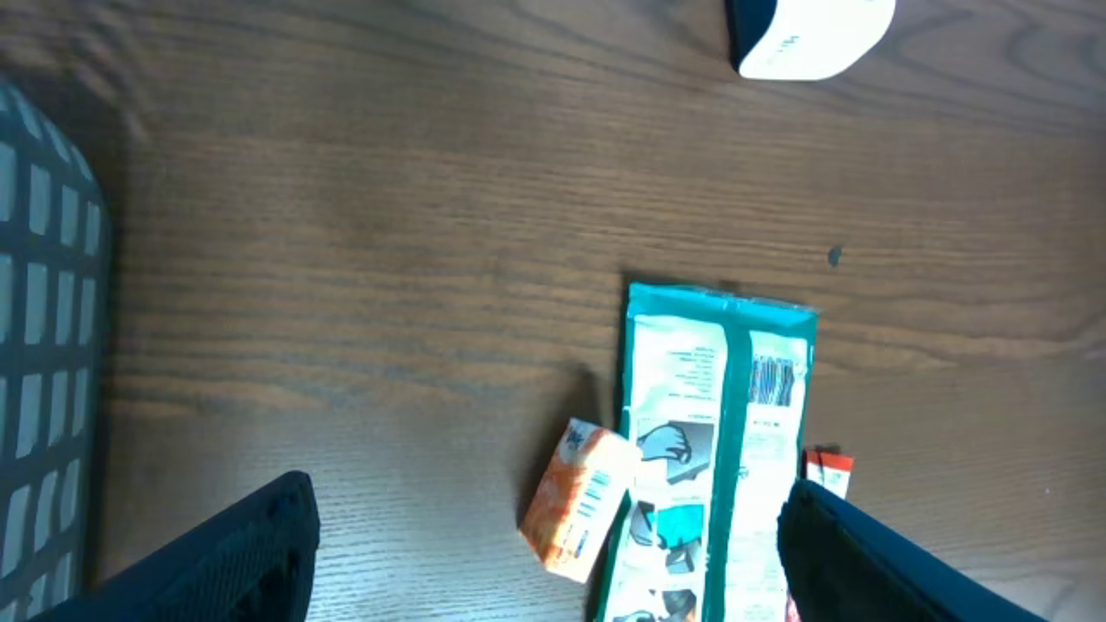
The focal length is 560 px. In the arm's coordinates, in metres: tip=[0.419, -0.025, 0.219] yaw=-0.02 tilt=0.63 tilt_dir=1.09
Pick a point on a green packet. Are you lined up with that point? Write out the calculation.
Green packet: at (719, 346)
Going straight down, the gripper lands at: (429, 411)
Error right in the image: about 0.170 m
Error up in the image: about 0.038 m
Image right, in the arm's axes = (cos(yaw), sin(yaw)) = (cos(-0.02), sin(-0.02)) = (1.000, -0.020)
Image up, in the arm's axes = (-sin(yaw), cos(yaw)) = (0.020, 1.000)
Move = error right * image right + error up * image up = 0.170 * (1.000, -0.020) + 0.038 * (0.020, 1.000) = (0.171, 0.035) m
Target = tip + move = (0.419, -0.025) + (0.171, 0.035) = (0.590, 0.010) m
Length of the move = sqrt(0.171^2 + 0.035^2) = 0.175 m
Lined up (within 0.02 m)? 0.175 >= 0.02, so no
